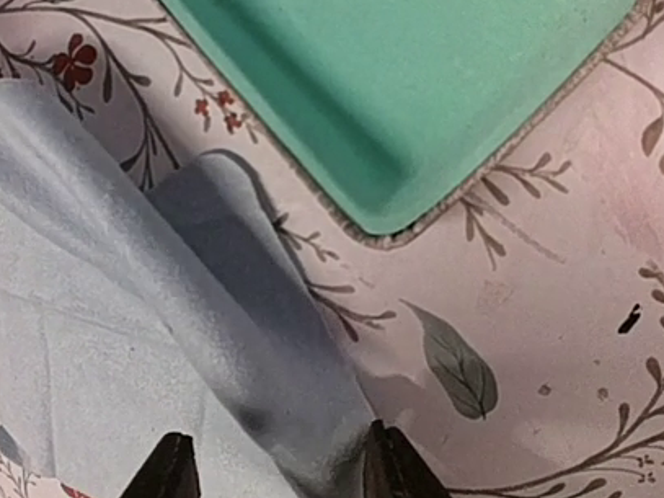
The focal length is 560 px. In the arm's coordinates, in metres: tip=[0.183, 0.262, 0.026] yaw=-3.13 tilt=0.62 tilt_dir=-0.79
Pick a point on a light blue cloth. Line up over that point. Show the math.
Light blue cloth: pixel (131, 311)
Where the gripper would land: (295, 440)
Gap right in the image ≈ -0.049 m
Gap up in the image ≈ 0.018 m
Image right, in the arm's axes = (cos(yaw), sin(yaw)) = (cos(-3.13), sin(-3.13)) = (-1.000, -0.012)
Image up, in the arm's axes = (-sin(yaw), cos(yaw)) = (0.012, -1.000)
Move = gap right × image right + gap up × image up = -0.049 × (-1.000, -0.012) + 0.018 × (0.012, -1.000) = (0.049, -0.017) m
Target = tip + move = (0.183, 0.262) + (0.049, -0.017) = (0.232, 0.245) m
Length of the move = √(0.049² + (-0.017)²) = 0.052 m
Already lined up (within 0.02 m)? 0.052 ≥ 0.02, so no
